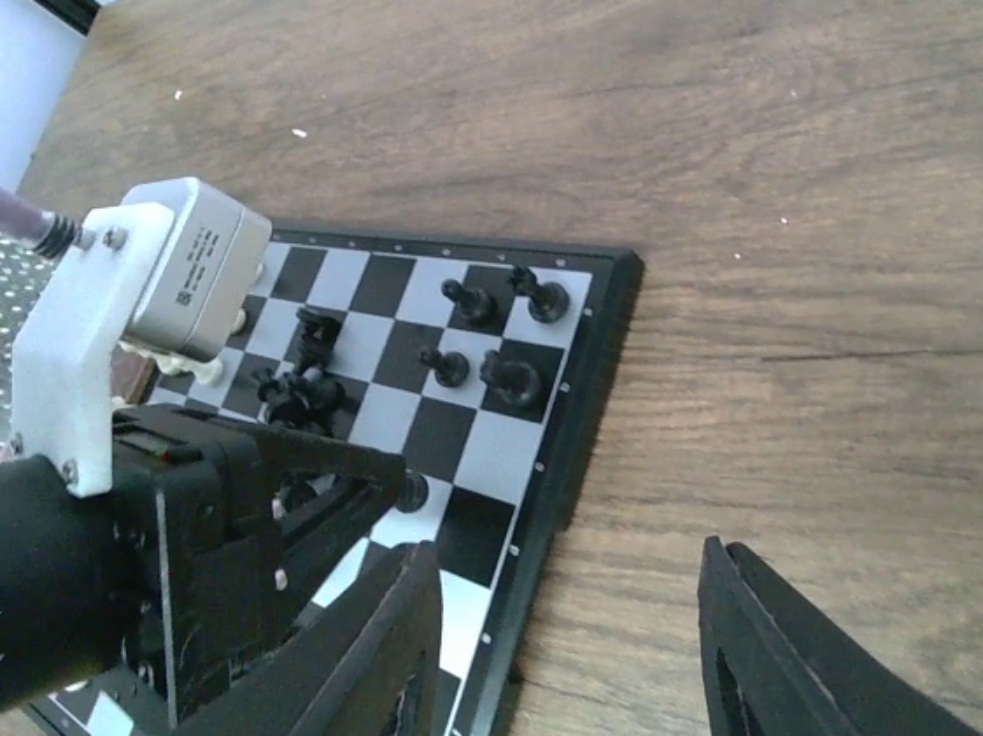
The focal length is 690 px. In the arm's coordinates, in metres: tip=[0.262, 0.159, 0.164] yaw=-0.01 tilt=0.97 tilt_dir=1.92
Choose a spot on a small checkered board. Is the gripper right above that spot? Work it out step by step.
Small checkered board: pixel (503, 468)
Spot straight below the gripper: (782, 628)
Gap right in the image ~ -0.095 m
Gap up in the image ~ 0.057 m
Image right, in the arm's axes = (cos(yaw), sin(yaw)) = (cos(-0.01), sin(-0.01)) = (1.000, -0.010)
Image up, in the arm's axes = (-sin(yaw), cos(yaw)) = (0.010, 1.000)
Move = gap right * image right + gap up * image up = -0.095 * (1.000, -0.010) + 0.057 * (0.010, 1.000) = (-0.094, 0.058) m
Target = tip + move = (0.262, 0.159) + (-0.094, 0.058) = (0.168, 0.217) m
Distance to move = sqrt((-0.094)**2 + 0.058**2) = 0.110 m
Lined up (within 0.02 m)? 0.110 >= 0.02, so no
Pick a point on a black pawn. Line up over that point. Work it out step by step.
Black pawn: pixel (547, 298)
Spot straight below the gripper: (782, 628)
Gap right in the image ~ -0.070 m
Gap up in the image ~ 0.120 m
Image right, in the arm's axes = (cos(yaw), sin(yaw)) = (cos(-0.01), sin(-0.01)) = (1.000, -0.010)
Image up, in the arm's axes = (-sin(yaw), cos(yaw)) = (0.010, 1.000)
Move = gap right * image right + gap up * image up = -0.070 * (1.000, -0.010) + 0.120 * (0.010, 1.000) = (-0.069, 0.121) m
Target = tip + move = (0.262, 0.159) + (-0.069, 0.121) = (0.193, 0.280) m
Distance to move = sqrt((-0.069)**2 + 0.121**2) = 0.139 m
Lined up to begin with (within 0.02 m)? 0.139 >= 0.02, so no
